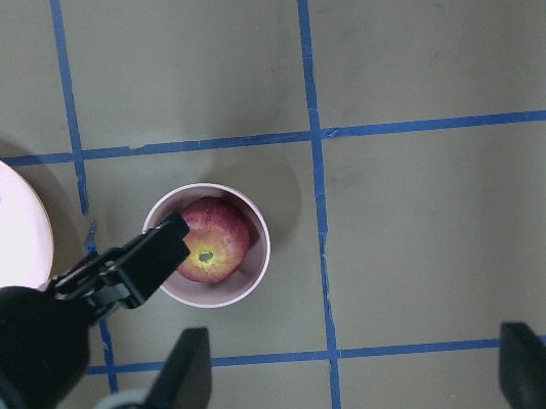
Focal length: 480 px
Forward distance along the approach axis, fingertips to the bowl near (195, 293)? 28.8 cm
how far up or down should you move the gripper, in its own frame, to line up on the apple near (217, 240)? down: 3.8 cm
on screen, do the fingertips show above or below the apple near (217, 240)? below
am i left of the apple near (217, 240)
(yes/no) no
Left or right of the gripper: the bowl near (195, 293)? left
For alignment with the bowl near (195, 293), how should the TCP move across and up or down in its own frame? left: 13.1 cm, down: 9.7 cm
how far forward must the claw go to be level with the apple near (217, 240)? 26.3 cm
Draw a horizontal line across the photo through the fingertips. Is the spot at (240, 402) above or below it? below
